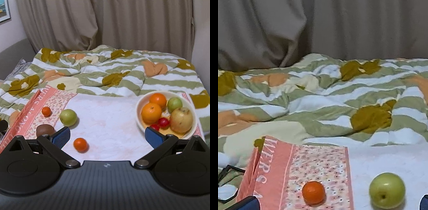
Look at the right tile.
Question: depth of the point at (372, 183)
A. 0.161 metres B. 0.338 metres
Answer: B

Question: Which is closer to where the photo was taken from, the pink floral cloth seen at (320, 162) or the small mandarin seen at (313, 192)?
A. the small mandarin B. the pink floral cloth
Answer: A

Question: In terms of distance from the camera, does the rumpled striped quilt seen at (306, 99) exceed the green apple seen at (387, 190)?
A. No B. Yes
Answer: B

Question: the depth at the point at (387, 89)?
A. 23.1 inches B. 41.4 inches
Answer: B

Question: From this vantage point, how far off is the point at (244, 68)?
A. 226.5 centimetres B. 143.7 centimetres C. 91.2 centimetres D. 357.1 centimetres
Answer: B

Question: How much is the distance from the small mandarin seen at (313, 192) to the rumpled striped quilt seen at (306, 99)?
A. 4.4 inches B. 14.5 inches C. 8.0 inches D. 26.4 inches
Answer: D

